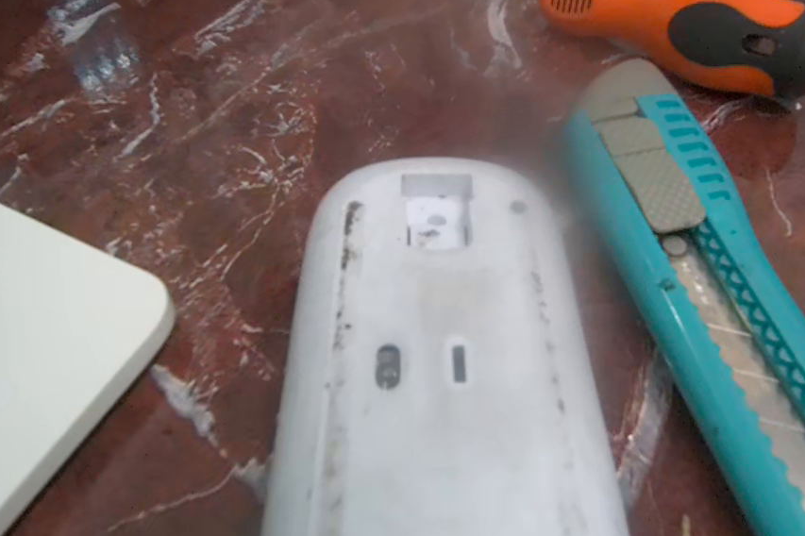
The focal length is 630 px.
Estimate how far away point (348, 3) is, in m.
0.23
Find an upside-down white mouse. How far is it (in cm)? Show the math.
Position in the image: (444, 457)
Edges: (268, 480), (617, 480)
Size in the image = 617 - 268 = 349 px
Actual size: about 5.1 cm
Depth = focal length * actual size / size in the image = 630 * 5.1 / 349 = 9.2 cm
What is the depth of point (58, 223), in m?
0.17
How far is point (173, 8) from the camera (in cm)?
22.9
